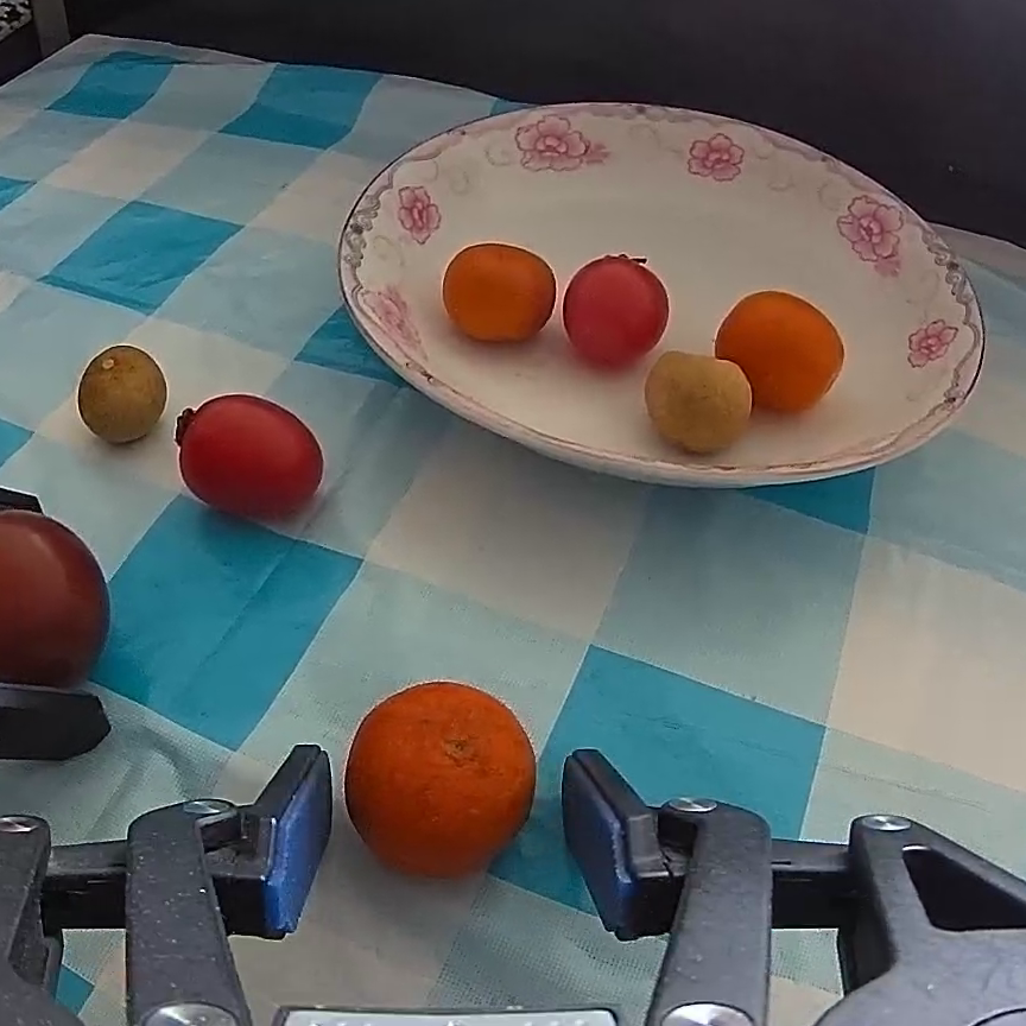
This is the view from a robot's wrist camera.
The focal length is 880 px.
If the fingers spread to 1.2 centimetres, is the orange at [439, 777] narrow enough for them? No.
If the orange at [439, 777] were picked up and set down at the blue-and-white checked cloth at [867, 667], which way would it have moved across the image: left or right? Right.
